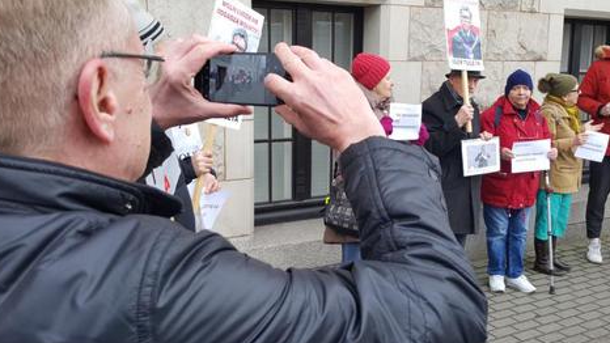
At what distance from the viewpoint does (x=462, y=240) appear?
5.87 meters

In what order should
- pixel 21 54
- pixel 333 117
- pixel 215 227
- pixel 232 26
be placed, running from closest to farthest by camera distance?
1. pixel 21 54
2. pixel 333 117
3. pixel 232 26
4. pixel 215 227

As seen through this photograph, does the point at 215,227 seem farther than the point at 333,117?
Yes

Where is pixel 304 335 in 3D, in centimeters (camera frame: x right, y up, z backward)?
(0, -24, -100)

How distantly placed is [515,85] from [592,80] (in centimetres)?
170

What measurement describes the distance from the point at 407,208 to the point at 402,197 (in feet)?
0.07

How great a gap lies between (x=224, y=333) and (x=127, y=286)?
149mm

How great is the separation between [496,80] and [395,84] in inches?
53.7

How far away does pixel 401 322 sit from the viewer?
105 cm

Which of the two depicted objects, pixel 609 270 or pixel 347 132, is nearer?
pixel 347 132

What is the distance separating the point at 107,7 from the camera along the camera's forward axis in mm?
1051

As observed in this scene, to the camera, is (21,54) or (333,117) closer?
(21,54)

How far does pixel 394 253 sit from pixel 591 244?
6.69 metres

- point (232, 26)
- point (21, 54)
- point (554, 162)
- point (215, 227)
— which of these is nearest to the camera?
point (21, 54)

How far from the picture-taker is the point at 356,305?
1.05 metres

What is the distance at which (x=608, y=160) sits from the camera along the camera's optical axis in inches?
275

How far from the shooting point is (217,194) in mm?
4164

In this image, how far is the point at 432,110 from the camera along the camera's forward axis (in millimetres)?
5527

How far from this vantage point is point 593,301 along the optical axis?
5849 millimetres

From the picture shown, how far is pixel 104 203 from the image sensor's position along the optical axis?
1037mm

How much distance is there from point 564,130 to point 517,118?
0.82 m

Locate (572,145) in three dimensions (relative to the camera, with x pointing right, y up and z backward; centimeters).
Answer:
(256, 24, -640)

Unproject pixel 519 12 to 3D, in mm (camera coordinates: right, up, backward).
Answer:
(2191, 1628, -6899)
